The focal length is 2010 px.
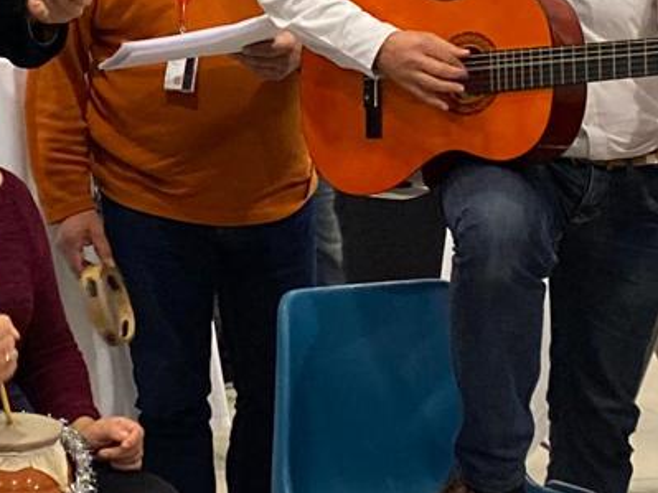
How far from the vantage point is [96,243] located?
374cm

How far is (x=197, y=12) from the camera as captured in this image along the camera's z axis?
12.2 ft

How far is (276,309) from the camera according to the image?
3.87m

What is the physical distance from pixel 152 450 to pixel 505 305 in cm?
97

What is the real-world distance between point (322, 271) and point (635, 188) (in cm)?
140

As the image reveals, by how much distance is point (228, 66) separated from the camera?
3.70 meters

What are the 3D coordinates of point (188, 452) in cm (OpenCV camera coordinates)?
(-27, 40, 390)

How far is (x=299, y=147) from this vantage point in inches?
151

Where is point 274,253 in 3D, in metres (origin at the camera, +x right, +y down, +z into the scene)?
(-0.10, 0.01, 3.81)

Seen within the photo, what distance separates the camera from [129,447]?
299 cm

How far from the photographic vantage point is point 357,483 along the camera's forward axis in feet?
11.5

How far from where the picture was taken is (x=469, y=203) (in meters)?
3.25

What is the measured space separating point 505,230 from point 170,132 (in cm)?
78

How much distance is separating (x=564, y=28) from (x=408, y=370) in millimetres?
679

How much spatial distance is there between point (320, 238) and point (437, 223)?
1.94 feet

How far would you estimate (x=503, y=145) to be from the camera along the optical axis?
3290 mm

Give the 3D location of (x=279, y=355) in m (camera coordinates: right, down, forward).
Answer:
(-0.08, 0.18, 3.40)

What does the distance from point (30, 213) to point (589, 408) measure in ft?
3.46
